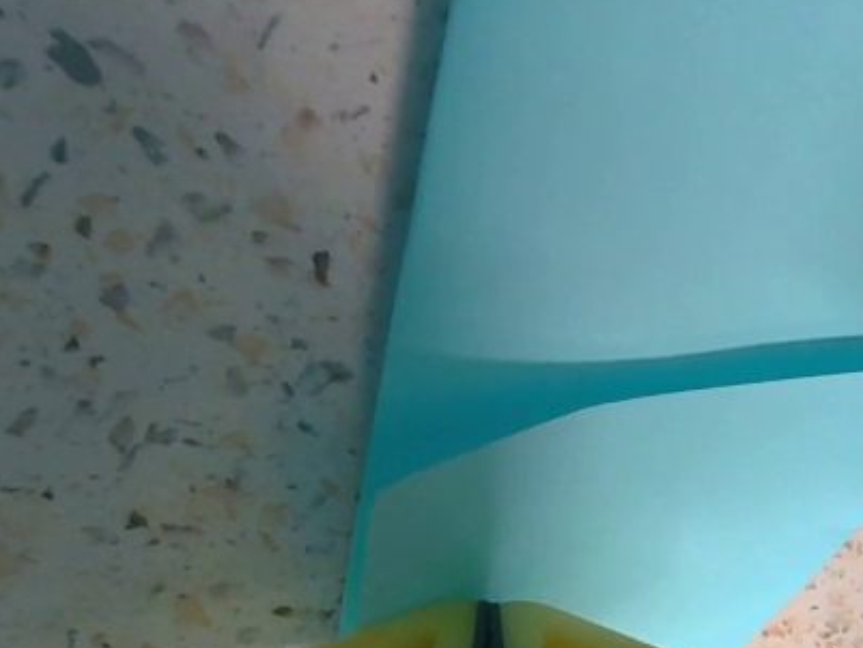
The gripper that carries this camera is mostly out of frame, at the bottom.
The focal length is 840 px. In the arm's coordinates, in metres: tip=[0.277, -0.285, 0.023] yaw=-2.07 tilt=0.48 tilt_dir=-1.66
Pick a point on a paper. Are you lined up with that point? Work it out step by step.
Paper: pixel (775, 74)
Where the gripper would land: (451, 589)
Offset right in the picture ≈ 0.044 m
Offset up in the picture ≈ 0.061 m
Picture right, in the arm's axes = (cos(yaw), sin(yaw)) = (cos(-2.07), sin(-2.07)) = (-0.479, -0.878)
Picture up, in the arm's axes = (-sin(yaw), cos(yaw)) = (0.878, -0.479)
Move = offset right * picture right + offset up * picture up = 0.044 * (-0.479, -0.878) + 0.061 * (0.878, -0.479) = (0.032, -0.068) m
New position = tip + move = (0.277, -0.285) + (0.032, -0.068) = (0.309, -0.353) m
Length of the move = sqrt(0.032^2 + (-0.068)^2) = 0.075 m
Lined up (within 0.02 m)? 0.075 >= 0.02, so no
